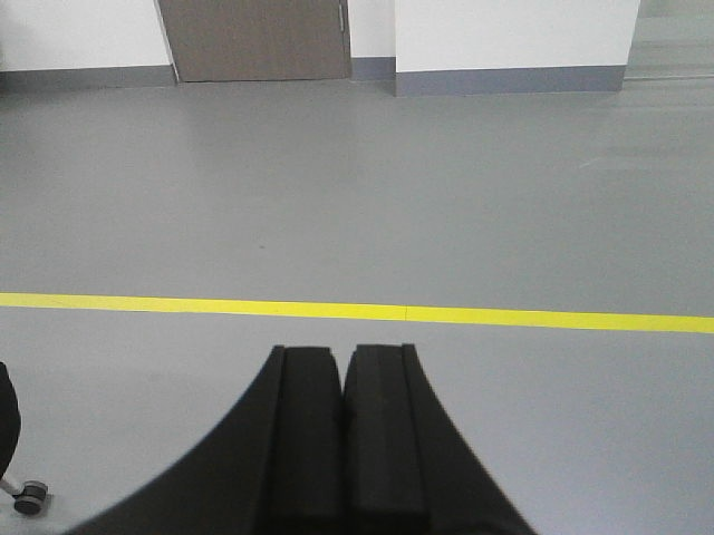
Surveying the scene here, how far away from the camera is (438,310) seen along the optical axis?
136.0 cm

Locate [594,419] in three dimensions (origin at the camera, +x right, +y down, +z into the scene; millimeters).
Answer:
(480, 344, 1073)

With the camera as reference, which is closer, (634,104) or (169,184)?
(169,184)

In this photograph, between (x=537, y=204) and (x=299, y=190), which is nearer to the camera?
(x=537, y=204)

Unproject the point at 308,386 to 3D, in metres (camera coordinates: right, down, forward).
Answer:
(-0.008, 0.030, 0.116)

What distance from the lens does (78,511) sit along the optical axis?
101.5 centimetres

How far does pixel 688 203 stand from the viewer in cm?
163.1

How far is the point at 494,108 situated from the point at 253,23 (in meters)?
1.230

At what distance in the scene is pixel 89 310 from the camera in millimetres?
1480

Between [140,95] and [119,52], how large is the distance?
0.837 feet

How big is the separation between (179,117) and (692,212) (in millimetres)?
2057

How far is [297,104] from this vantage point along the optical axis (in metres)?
2.550

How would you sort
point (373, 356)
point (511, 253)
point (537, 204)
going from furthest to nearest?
point (537, 204) > point (511, 253) > point (373, 356)

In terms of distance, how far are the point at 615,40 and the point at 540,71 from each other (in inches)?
11.65

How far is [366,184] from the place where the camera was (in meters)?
1.898

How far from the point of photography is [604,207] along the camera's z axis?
1.648 m

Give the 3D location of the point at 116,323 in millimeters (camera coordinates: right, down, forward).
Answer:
(-588, 211, 1427)

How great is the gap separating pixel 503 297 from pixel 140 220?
3.902 feet

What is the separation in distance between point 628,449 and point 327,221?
1017mm

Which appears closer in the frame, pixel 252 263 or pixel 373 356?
pixel 373 356

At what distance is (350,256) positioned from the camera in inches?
61.77

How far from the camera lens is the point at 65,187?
2081 mm

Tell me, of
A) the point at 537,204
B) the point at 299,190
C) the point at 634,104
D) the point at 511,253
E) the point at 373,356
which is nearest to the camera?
the point at 373,356
